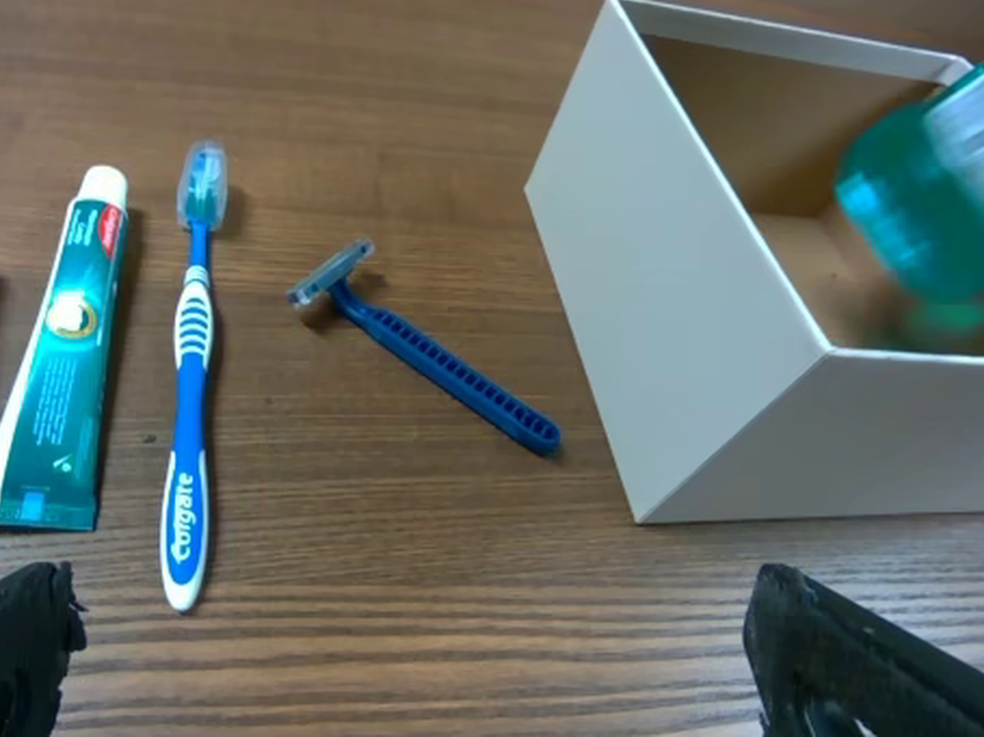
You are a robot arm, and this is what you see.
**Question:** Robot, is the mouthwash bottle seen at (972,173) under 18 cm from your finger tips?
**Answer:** no

